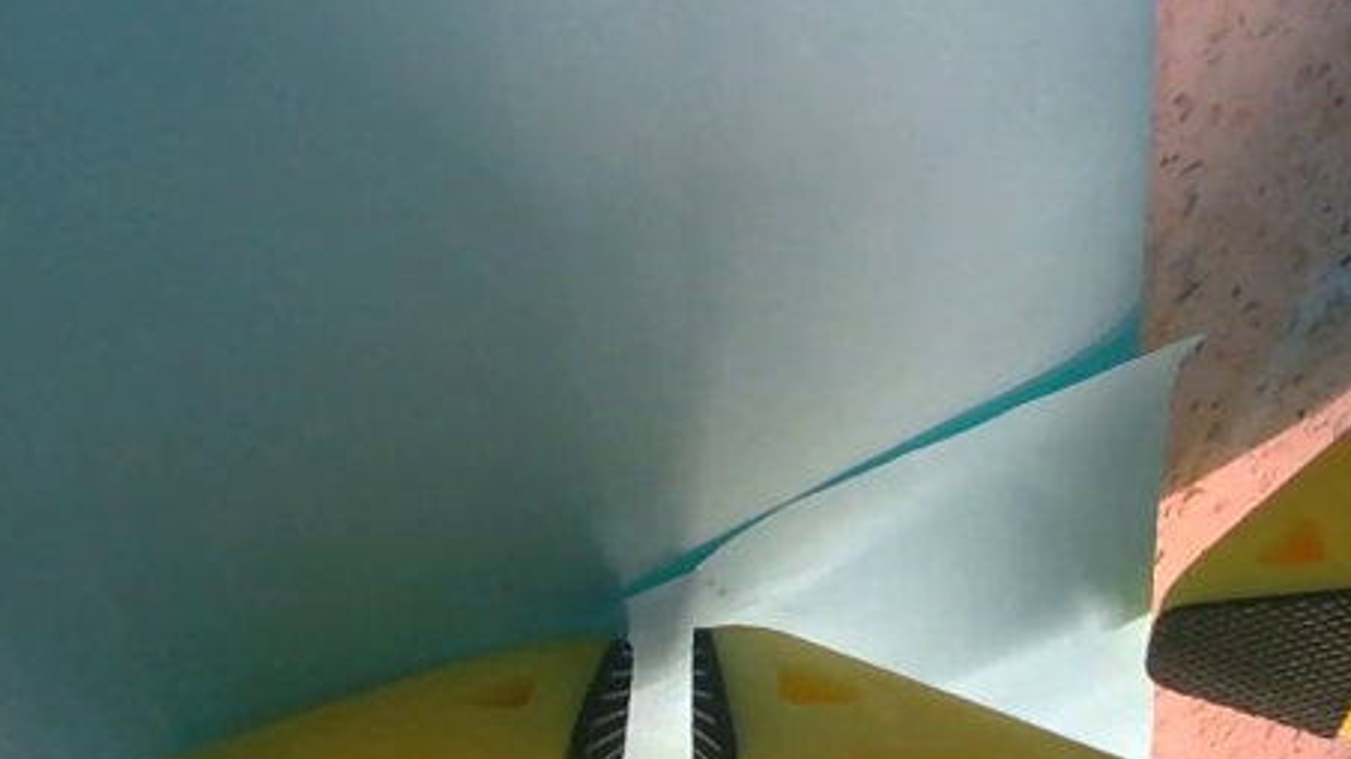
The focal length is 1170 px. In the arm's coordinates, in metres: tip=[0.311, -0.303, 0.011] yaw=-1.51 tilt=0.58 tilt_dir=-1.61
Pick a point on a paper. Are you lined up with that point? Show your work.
Paper: pixel (390, 73)
Going straight down, the gripper lands at: (637, 661)
Gap right in the image ≈ -0.015 m
Gap up in the image ≈ 0.054 m
Image right, in the arm's axes = (cos(yaw), sin(yaw)) = (cos(-1.51), sin(-1.51)) = (0.061, -0.998)
Image up, in the arm's axes = (-sin(yaw), cos(yaw)) = (0.998, 0.061)
Move = gap right × image right + gap up × image up = -0.015 × (0.061, -0.998) + 0.054 × (0.998, 0.061) = (0.053, 0.018) m
Goal = tip + move = (0.311, -0.303) + (0.053, 0.018) = (0.364, -0.285) m
Length of the move = √(0.053² + 0.018²) = 0.056 m
Lined up (within 0.02 m)? 0.056 ≥ 0.02, so no
